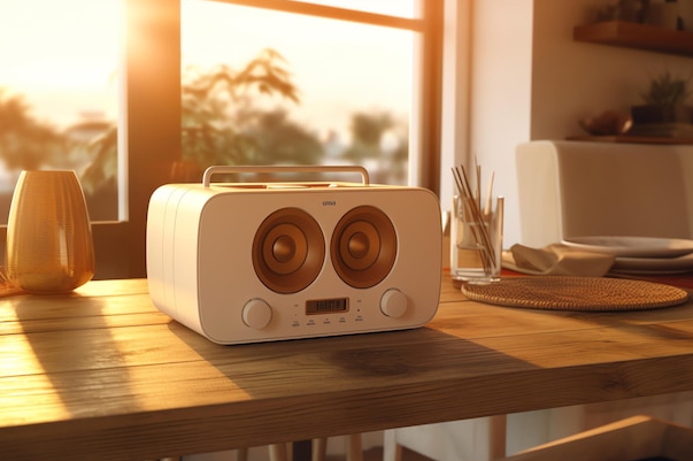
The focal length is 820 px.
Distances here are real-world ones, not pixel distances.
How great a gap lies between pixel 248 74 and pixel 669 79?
74.2 inches

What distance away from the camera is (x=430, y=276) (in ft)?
3.11

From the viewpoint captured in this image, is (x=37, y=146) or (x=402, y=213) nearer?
(x=402, y=213)

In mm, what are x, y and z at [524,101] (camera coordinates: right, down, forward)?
(733, -529, 3391)

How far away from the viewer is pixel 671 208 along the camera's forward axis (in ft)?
9.68

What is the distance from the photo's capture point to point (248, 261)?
0.84 m

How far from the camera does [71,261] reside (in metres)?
1.18

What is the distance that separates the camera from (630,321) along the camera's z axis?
40.3 inches

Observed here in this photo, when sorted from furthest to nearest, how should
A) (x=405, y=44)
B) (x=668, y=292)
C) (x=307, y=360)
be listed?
(x=405, y=44)
(x=668, y=292)
(x=307, y=360)

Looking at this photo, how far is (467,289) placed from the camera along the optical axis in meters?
1.21

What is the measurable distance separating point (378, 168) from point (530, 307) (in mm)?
2505

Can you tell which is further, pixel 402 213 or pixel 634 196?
pixel 634 196

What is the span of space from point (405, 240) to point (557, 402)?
248 mm

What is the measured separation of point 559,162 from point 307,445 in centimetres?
127

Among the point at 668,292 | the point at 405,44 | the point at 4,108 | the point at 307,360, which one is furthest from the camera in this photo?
the point at 405,44

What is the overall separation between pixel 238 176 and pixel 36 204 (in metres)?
2.04

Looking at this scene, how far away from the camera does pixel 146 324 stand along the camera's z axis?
96cm

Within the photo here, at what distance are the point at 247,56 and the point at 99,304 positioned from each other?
2.20 meters

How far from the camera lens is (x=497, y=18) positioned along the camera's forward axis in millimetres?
3503

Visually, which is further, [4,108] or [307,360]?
[4,108]

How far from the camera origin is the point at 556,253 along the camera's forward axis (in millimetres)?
1532

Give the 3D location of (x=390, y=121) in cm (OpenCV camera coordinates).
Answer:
(19, -47, 357)

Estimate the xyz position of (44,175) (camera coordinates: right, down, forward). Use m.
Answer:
(-0.43, -0.08, 1.16)
